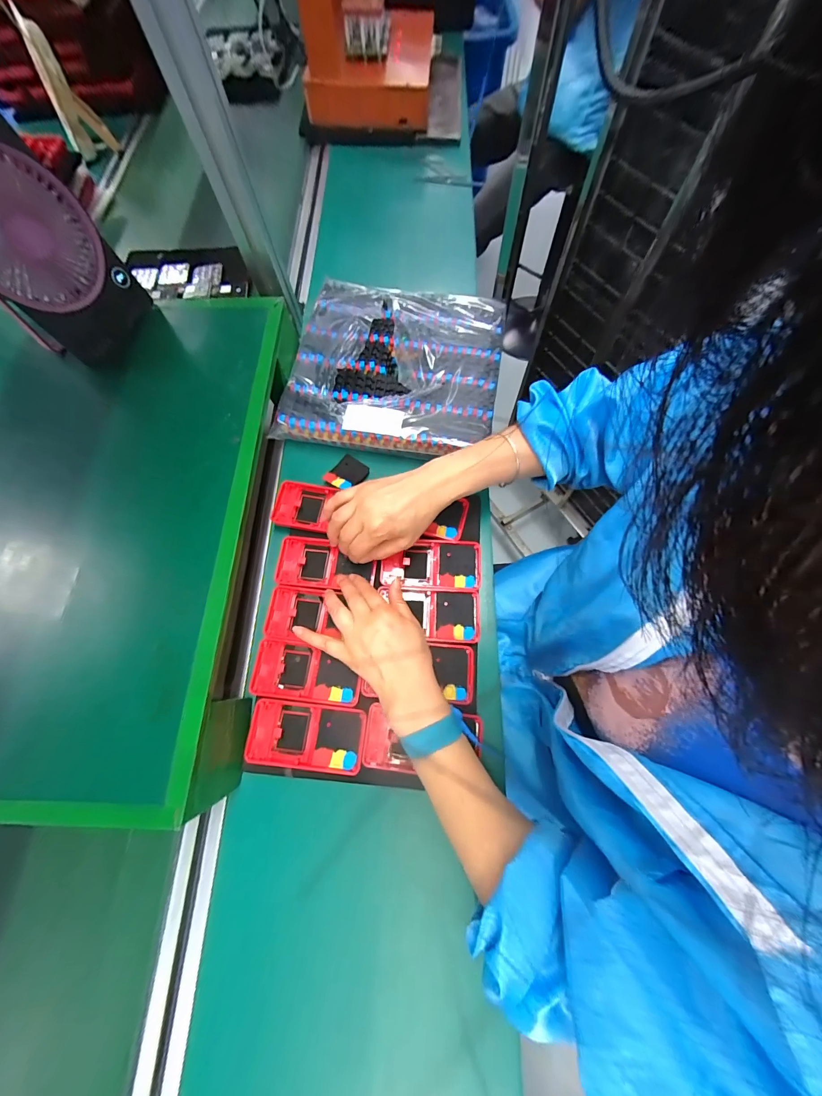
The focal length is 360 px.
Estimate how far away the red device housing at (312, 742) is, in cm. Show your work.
Endpoints: (249, 731), (363, 745)
True span ≈ 12.3 cm
Apparent span = √((363 − 249)² + (745 − 731)²) = 115 px
Distance from the camera = focal length × true span ÷ apparent span = 360 × 12.3 ÷ 115 = 38.5 cm
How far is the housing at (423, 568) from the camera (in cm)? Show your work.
Endpoints: (381, 562), (480, 567)
True span ≈ 12.4 cm
Apparent span = √((480 − 381)² + (567 − 562)²) = 99 px
Distance from the camera = focal length × true span ÷ apparent span = 360 × 12.4 ÷ 99 = 45.1 cm
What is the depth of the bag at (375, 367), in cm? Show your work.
Endpoints: (295, 356), (498, 380)
True span ≈ 29.7 cm
Apparent span = √((498 − 295)² + (380 − 356)²) = 204 px
Distance from the camera = focal length × true span ÷ apparent span = 360 × 29.7 ÷ 204 = 52.4 cm
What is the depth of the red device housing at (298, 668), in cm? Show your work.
Endpoints: (254, 665), (360, 685)
True span ≈ 12.3 cm
Apparent span = √((360 − 254)² + (685 − 665)²) = 108 px
Distance from the camera = focal length × true span ÷ apparent span = 360 × 12.3 ÷ 108 = 41.0 cm
